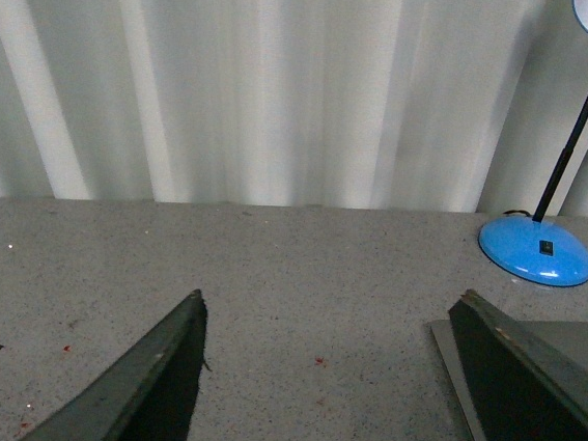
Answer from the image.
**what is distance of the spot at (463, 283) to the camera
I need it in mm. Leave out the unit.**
497

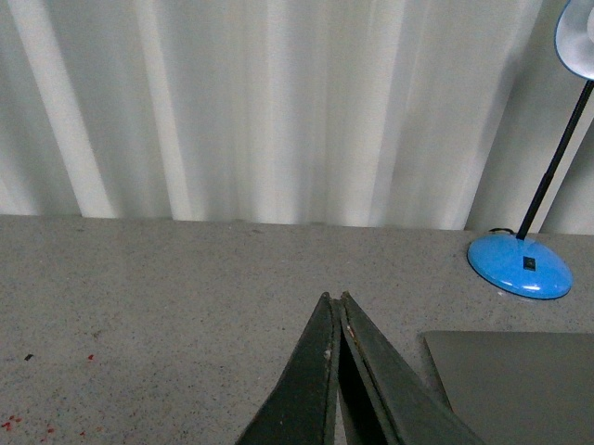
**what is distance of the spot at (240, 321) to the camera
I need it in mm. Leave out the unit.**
431

